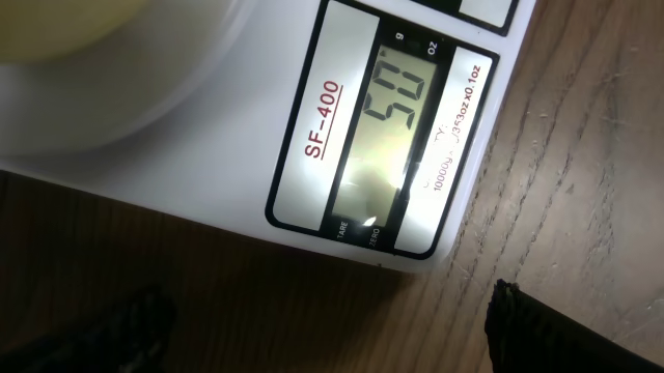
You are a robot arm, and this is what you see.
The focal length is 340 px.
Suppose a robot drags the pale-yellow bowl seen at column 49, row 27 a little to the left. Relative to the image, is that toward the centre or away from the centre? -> away from the centre
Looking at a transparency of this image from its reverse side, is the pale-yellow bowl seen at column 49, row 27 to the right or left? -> right
